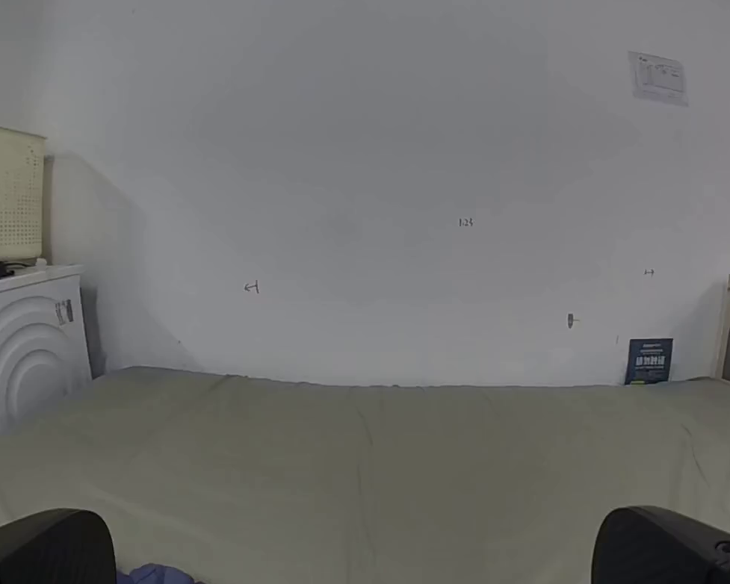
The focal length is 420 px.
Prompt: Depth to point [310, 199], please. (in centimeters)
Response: 126.3 cm

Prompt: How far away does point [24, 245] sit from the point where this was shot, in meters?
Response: 1.202 m

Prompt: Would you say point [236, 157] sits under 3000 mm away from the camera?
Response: Yep

